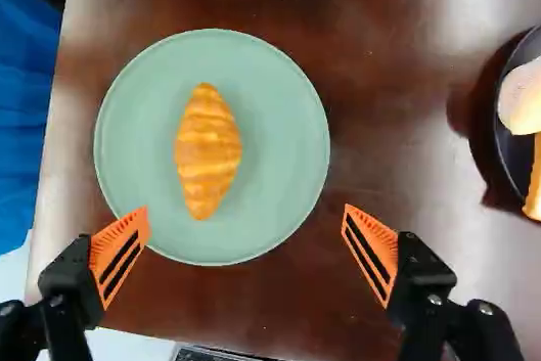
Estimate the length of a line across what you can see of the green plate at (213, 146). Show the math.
Actual size ≈ 25.8 cm
Edges: (127, 65), (298, 226)
Size in the image = sqrt((298 - 127)^2 + (226 - 65)^2) = 235 px
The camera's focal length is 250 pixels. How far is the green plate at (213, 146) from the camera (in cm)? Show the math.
Depth = focal length * actual size / size in the image = 250 * 25.8 / 235 = 27.4 cm
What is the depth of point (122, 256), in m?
0.144
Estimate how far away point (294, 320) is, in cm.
28.1
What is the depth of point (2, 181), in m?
0.742
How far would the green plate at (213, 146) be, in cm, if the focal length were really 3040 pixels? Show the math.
Depth = focal length * actual size / size in the image = 3040 * 25.8 / 235 = 333.8 cm
